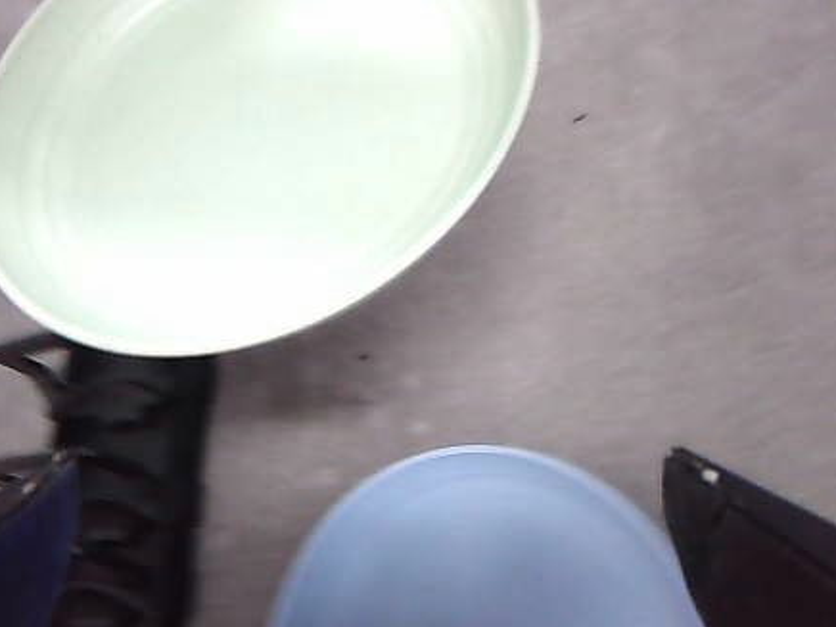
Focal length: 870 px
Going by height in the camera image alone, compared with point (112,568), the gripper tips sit higher.
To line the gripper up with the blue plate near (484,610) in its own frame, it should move 4.7cm right and 17.8cm down.
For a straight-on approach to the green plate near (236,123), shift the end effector 5.1cm left and 2.2cm up.
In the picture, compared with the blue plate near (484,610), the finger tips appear higher.
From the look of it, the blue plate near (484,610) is 36.9cm from the camera.
